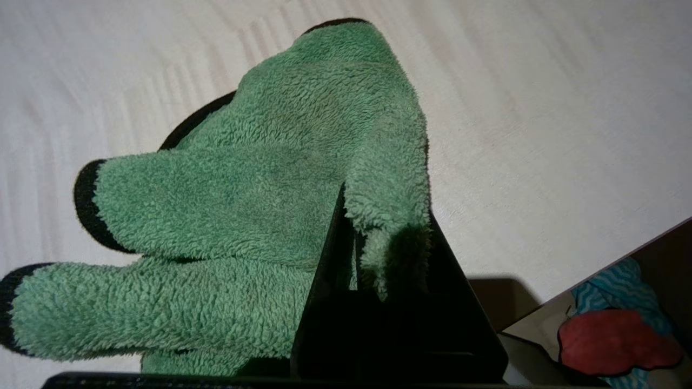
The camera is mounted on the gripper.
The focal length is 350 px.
From where this photo was taken, how far away is the pale wooden tabletop @ (540, 135)? Answer in a sentence. If it isn't there, say 'none'.
Answer:
The camera sees the pale wooden tabletop @ (540, 135) at a depth of 17cm.
Looking at this photo, would you say the spot at (599, 194) is nearer to the camera than the green fluffy cloth @ (259, 184)? If it isn't there, say 'none'.
Answer:
no
